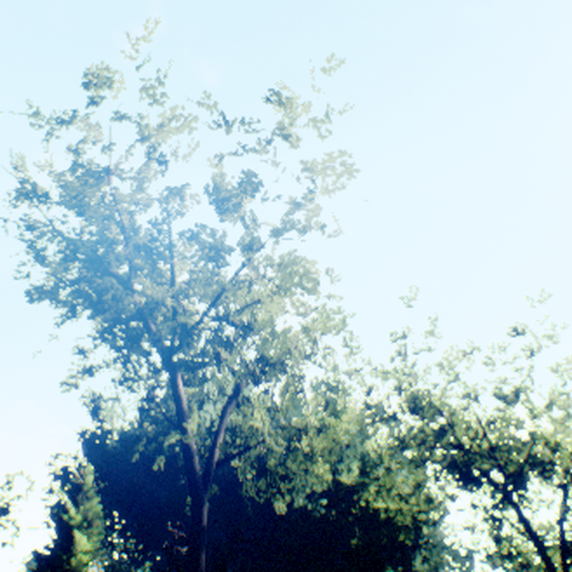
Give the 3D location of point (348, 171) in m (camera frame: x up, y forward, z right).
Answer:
(3.92, 18.22, 2.00)

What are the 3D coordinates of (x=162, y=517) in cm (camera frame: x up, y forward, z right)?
(-2533, 6617, -1432)

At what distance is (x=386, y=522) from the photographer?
230ft

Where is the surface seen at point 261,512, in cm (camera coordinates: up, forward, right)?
(-2440, 6618, -314)

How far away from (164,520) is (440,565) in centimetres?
3414

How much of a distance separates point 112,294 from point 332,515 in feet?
162

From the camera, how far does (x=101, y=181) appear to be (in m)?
19.6

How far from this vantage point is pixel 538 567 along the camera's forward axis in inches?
2260

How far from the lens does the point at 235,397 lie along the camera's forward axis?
2342cm

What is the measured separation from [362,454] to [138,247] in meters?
55.7

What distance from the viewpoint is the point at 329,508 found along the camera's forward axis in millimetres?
67215

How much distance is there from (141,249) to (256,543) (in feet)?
195

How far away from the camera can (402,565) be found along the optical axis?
238ft

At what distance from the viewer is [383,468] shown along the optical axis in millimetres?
70920

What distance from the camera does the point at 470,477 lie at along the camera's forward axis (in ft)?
153

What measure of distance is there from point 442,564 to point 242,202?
6750 cm

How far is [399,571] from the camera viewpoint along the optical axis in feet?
233
